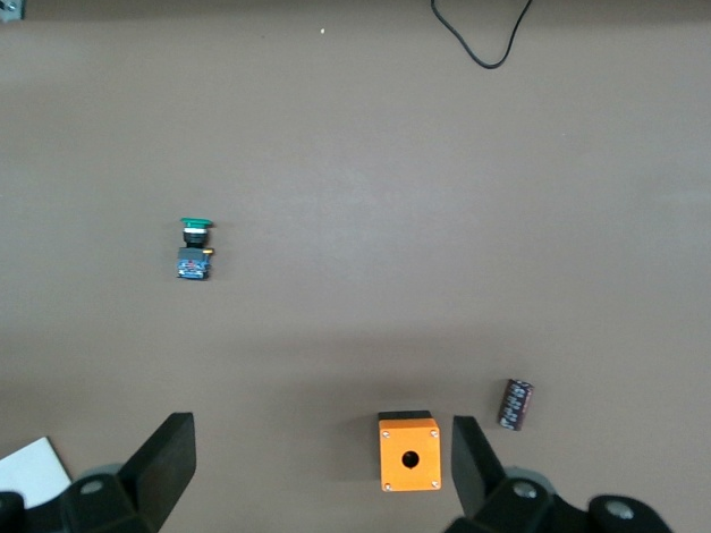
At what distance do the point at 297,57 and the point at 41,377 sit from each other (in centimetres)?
56.1

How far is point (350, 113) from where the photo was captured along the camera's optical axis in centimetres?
59.1

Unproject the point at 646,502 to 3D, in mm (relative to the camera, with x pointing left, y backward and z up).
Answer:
(-404, -600, -328)

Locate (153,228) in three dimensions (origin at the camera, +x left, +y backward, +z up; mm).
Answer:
(274, -596, 52)

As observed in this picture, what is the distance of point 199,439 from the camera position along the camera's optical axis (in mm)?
602

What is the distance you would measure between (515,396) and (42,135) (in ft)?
2.385

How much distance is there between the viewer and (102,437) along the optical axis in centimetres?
60.2

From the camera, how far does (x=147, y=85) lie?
0.591 meters

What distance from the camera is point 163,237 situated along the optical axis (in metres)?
0.596

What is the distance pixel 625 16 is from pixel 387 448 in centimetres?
65.1

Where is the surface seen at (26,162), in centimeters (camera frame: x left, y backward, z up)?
(44.8, -59.3, 14.1)

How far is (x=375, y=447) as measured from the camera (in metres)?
0.601

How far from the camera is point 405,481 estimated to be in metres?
0.540

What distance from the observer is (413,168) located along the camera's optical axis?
592 millimetres

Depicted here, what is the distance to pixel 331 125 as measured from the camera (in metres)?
0.591

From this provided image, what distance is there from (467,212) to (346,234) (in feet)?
0.547

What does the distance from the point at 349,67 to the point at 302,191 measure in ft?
0.585

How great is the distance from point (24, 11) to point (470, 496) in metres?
0.781
